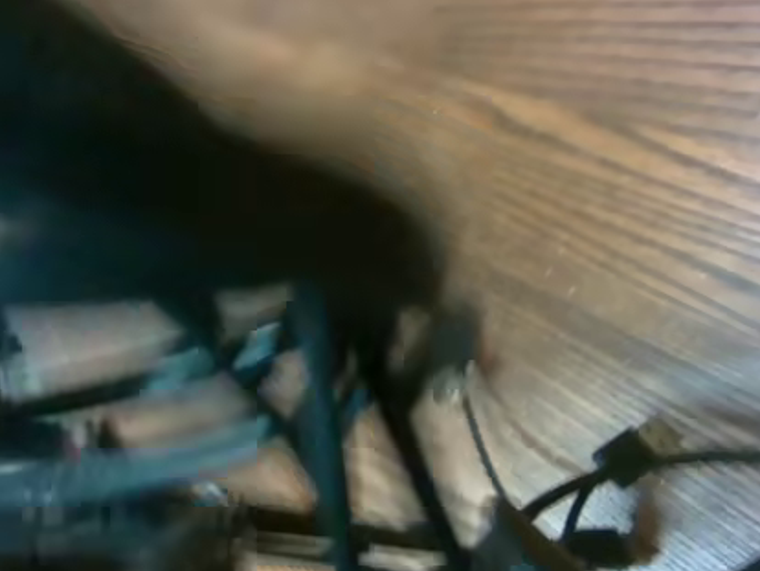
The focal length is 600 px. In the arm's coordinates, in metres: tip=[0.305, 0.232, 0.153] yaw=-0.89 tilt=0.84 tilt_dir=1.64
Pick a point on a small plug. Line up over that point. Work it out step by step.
Small plug: pixel (632, 454)
Going straight down, the gripper lands at: (674, 408)
Gap right in the picture ≈ -0.016 m
Gap up in the picture ≈ -0.019 m
Picture right, in the arm's axes = (cos(yaw), sin(yaw)) = (cos(-0.89), sin(-0.89)) = (0.629, -0.777)
Picture up, in the arm's axes = (-sin(yaw), cos(yaw)) = (0.777, 0.629)
Move = gap right × picture right + gap up × picture up = -0.016 × (0.629, -0.777) + (-0.019) × (0.777, 0.629) = (-0.025, 0.000) m
Target = tip + move = (0.305, 0.232) + (-0.025, 0.000) = (0.280, 0.232) m
Length of the move = √((-0.025)² + 0.000²) = 0.025 m
Already lined up (within 0.02 m)? 0.025 ≥ 0.02, so no
